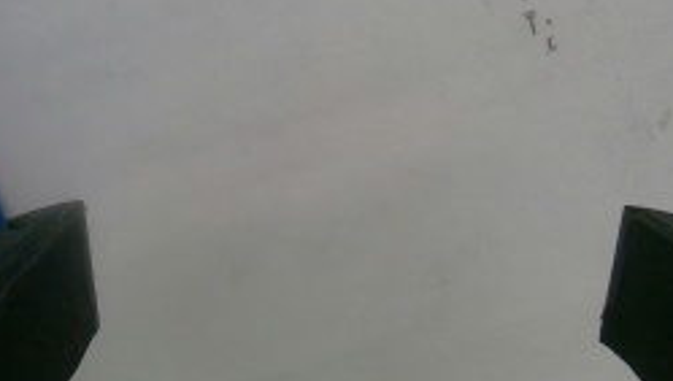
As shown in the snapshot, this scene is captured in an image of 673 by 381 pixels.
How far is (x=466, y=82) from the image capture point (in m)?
0.195

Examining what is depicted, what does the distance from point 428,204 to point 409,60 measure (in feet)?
0.157

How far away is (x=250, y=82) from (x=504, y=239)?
0.100 meters

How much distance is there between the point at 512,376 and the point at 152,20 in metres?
0.173

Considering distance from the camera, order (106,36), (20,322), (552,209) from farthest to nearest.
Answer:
(552,209) → (106,36) → (20,322)

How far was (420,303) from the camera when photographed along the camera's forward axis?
8.08 inches

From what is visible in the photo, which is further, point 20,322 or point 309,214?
point 309,214

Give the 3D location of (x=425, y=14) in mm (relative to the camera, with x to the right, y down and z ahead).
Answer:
(28, -56, 190)

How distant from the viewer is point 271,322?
0.664ft

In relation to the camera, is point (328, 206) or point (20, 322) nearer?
point (20, 322)

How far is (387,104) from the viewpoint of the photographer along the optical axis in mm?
194

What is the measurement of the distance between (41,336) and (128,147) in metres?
0.122

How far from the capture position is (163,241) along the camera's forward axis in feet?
0.640

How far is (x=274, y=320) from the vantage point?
0.663 feet

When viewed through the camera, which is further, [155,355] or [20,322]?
[155,355]

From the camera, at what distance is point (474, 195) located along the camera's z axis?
201 millimetres

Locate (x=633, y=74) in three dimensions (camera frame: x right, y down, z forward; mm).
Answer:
(96, -38, 198)

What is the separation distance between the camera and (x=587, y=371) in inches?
8.41

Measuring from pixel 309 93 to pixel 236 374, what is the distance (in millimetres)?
101

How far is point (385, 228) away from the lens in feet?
0.657

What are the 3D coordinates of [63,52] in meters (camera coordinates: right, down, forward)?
(-0.089, -0.045, 0.183)

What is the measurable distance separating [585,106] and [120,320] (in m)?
0.173

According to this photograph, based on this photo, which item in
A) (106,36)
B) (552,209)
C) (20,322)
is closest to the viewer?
(20,322)
